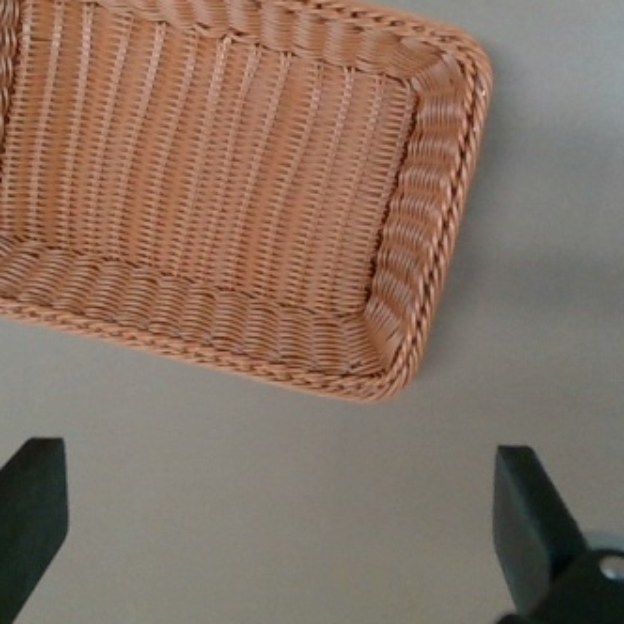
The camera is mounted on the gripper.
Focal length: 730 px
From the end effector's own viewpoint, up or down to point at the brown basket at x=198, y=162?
up

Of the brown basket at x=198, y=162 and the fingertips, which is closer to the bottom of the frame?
the fingertips

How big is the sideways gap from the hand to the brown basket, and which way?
left 81 mm

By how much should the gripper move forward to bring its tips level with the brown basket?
approximately 353 mm

